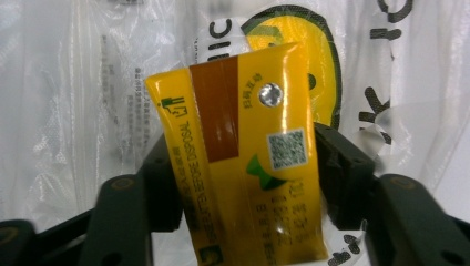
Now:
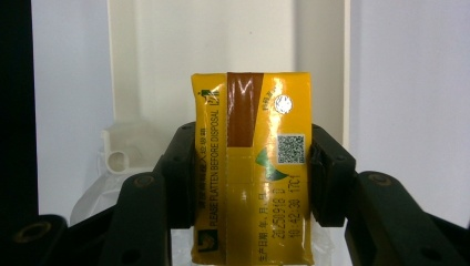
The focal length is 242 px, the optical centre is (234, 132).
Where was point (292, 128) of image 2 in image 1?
moved
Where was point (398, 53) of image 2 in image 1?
out of view
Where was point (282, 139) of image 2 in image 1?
moved
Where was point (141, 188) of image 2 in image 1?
on the gripper
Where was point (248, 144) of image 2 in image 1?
moved
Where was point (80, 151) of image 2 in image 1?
out of view
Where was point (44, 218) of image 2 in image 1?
on the gripper
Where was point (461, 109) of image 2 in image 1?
out of view
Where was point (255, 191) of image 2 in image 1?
moved
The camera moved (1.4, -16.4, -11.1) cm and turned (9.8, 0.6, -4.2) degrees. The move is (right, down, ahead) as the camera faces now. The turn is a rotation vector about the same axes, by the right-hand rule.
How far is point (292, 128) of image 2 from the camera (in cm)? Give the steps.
Same point in image 1: it moved, so can't triangulate
Depth by eye ≈ 8.4 cm
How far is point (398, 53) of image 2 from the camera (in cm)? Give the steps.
Same point in image 1: out of view, so can't triangulate
Depth by eye ≈ 26.7 cm
